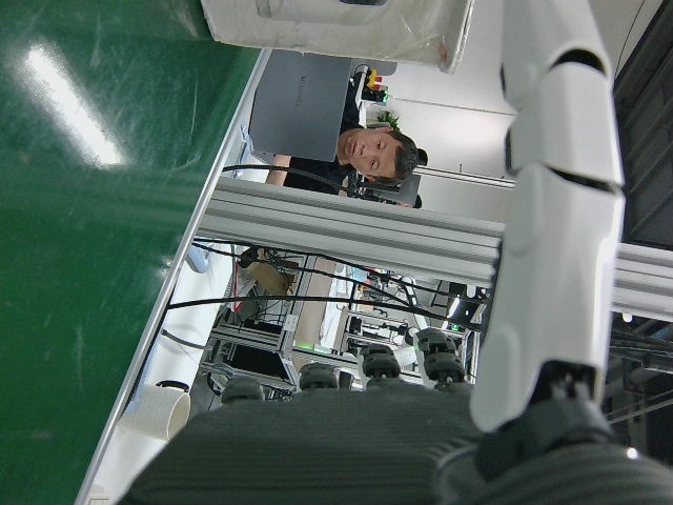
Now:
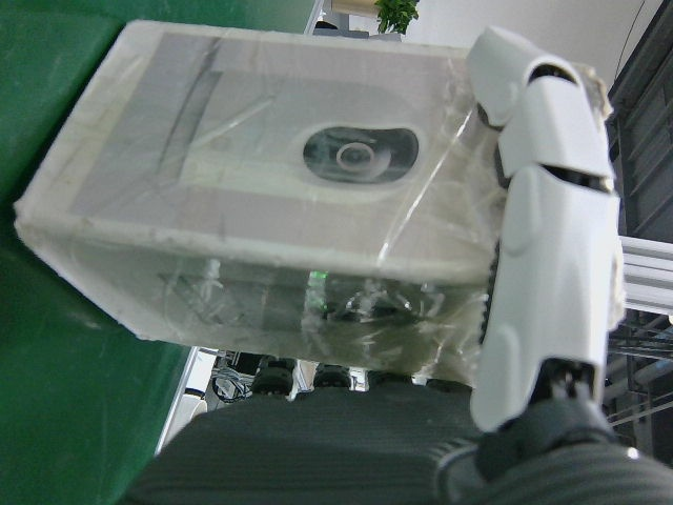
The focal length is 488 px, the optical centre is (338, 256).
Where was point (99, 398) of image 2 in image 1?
[39, 382]
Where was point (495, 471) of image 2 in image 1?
on the gripper
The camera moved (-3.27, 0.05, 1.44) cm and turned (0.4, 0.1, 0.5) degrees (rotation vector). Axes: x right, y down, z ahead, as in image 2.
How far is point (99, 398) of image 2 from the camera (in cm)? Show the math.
Same point in image 1: (39, 382)
Lens distortion: small
Without the rotation = (39, 382) rotated by (-0.4, -0.1, -0.5) degrees = (38, 388)
Parallax in x = 38 - 99 = -61 px
Pixels from centre = 38 - 338 = -300 px
Depth = (focal length * move right - pixels from centre * move ahead) / parallax = (488 * (-3.27) - (-300) * 1.44) / (-61) = (-1595.76 - (-432)) / (-61) = -1163.76 / (-61) = 19.1 cm
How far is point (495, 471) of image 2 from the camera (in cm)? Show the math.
Same point in image 1: it moves with the camera, so can't triangulate
Depth by eye: about 7.8 cm
